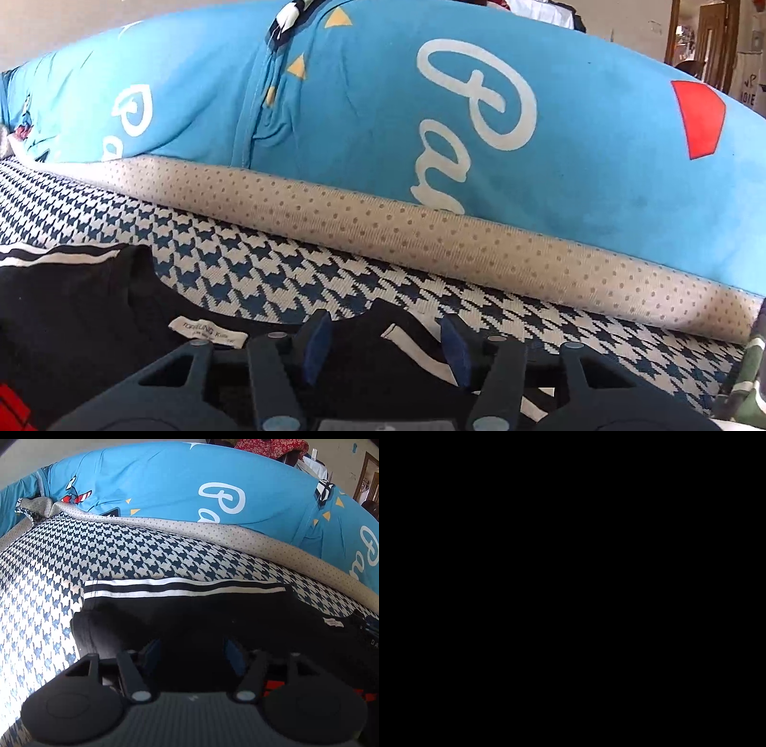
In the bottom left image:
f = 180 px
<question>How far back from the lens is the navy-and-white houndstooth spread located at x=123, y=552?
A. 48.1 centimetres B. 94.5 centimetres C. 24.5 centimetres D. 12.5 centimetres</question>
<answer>C</answer>
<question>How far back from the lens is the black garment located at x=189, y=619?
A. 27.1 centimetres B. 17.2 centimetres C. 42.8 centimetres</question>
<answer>B</answer>
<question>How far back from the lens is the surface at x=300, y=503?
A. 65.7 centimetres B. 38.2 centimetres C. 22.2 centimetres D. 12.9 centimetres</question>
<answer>C</answer>
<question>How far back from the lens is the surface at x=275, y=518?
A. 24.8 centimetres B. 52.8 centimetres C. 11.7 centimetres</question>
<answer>A</answer>
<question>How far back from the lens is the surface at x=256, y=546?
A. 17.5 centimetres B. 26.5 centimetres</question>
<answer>B</answer>
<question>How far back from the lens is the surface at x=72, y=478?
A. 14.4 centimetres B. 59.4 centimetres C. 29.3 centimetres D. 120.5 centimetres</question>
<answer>C</answer>
